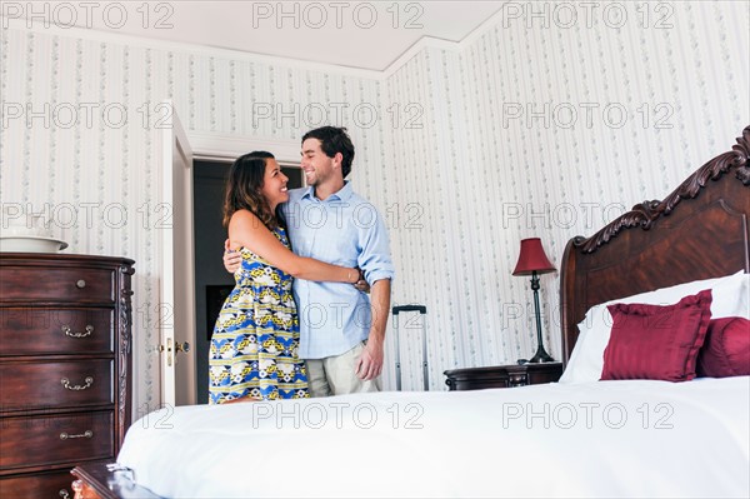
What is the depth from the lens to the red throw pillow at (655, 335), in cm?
214.1
